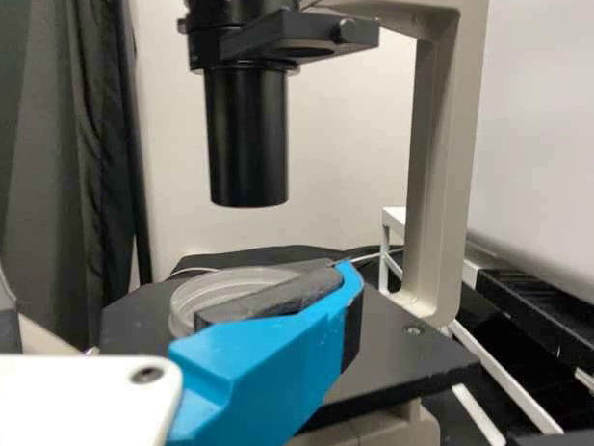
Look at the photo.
> What distance is point (382, 196) from the camera at in centimetres?
103.1 centimeters
> How far into the scene is the smooth black cylinder at (246, 134), counting from the camera in centimetres?
20.6 centimeters
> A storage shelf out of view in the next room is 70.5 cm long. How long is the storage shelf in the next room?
70.5 cm
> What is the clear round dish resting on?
A flat black platform
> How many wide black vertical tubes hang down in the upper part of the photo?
There is one wide black vertical tube.
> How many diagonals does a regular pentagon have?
A regular pentagon has five diagonals.
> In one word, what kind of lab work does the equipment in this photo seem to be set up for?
Microscopy
> Out of point (572, 22) and point (158, 64), which one is the farther away?
point (158, 64)
